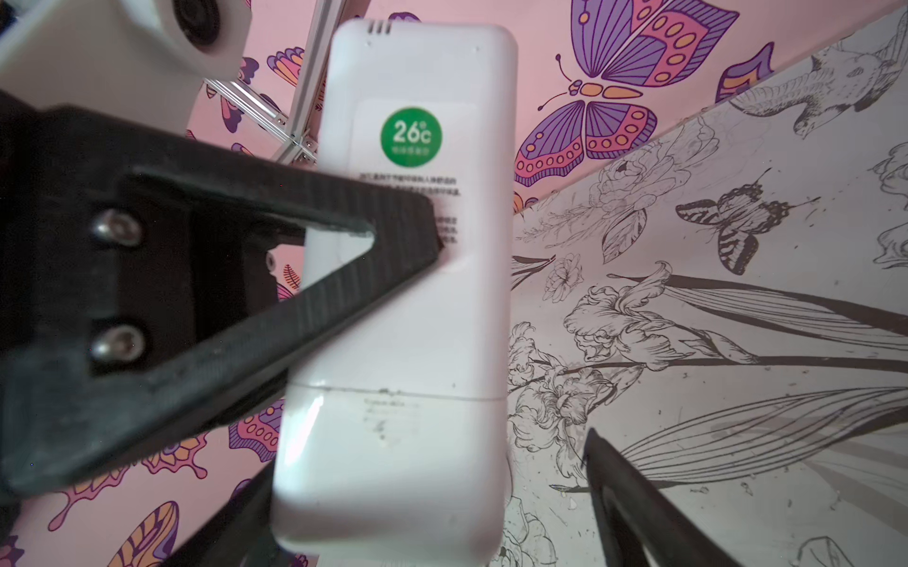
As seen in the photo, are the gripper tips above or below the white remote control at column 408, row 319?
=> below
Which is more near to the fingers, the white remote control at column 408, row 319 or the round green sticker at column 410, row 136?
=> the white remote control
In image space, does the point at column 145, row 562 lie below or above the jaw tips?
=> below
